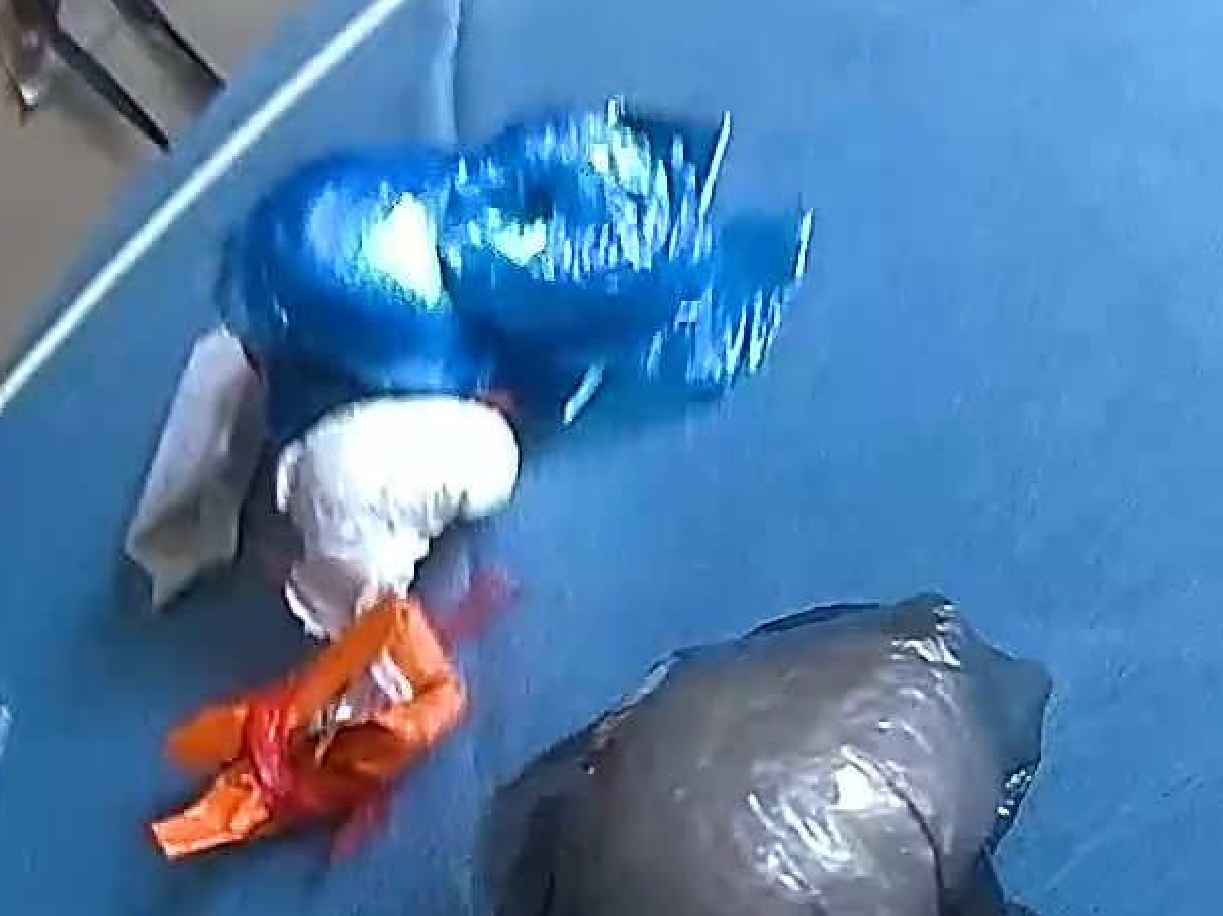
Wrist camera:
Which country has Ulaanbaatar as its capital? Mongolia
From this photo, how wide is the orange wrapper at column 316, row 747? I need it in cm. 3.3cm.
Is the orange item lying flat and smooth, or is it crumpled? crumpled
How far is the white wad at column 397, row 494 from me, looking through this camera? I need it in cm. 24.7cm.
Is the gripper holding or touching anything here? No gripper can be clearly made out in the photo, so I can't see it holding or touching anything.
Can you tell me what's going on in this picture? A blurry view of a blue tabletop with a shiny blue foil item, white crumpled pieces, an orange crumpled wrapper and a dark plastic bundle on it.
